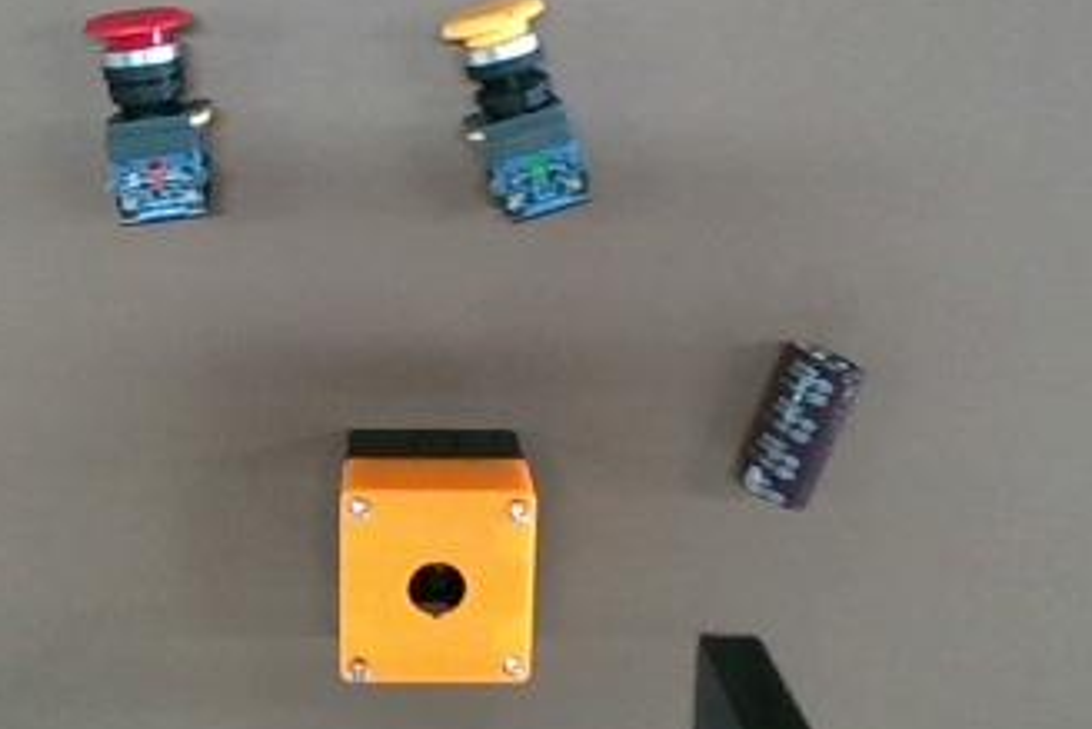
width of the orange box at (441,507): 0.072 m
